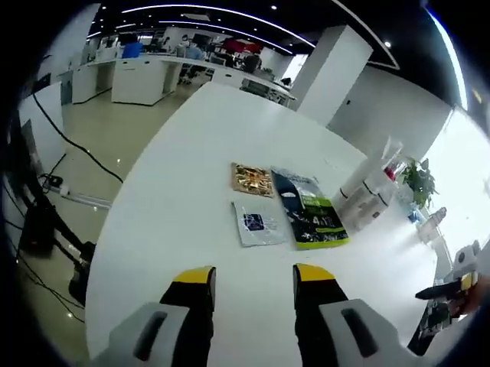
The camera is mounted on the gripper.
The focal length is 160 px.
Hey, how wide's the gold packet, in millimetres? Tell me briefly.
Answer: 62mm, roughly.
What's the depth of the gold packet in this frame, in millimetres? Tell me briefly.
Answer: Approximately 239mm.
